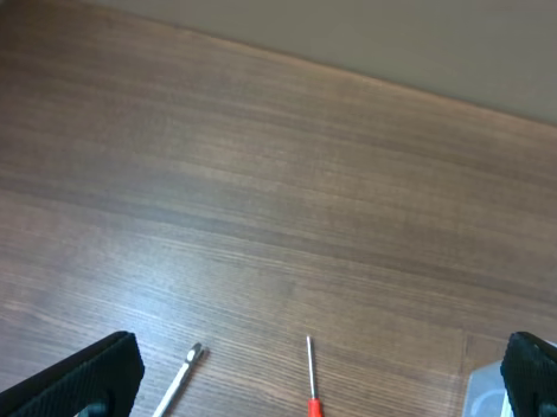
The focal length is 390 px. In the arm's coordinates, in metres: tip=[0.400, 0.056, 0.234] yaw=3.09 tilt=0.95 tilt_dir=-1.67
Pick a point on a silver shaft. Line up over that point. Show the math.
Silver shaft: pixel (197, 351)
Going straight down, the gripper lands at: (300, 397)
Offset right in the image ≈ -0.088 m
Offset up in the image ≈ 0.034 m
Image right, in the arm's axes = (cos(yaw), sin(yaw)) = (cos(3.09), sin(3.09)) = (-0.999, 0.052)
Image up, in the arm's axes = (-sin(yaw), cos(yaw)) = (-0.052, -0.999)
Move = offset right × image right + offset up × image up = -0.088 × (-0.999, 0.052) + 0.034 × (-0.052, -0.999) = (0.086, -0.039) m
Target = tip + move = (0.400, 0.056) + (0.086, -0.039) = (0.486, 0.017) m
Distance to move = √(0.086² + (-0.039)²) = 0.094 m
Lined up before the move (within 0.02 m)? 0.094 ≥ 0.02, so no
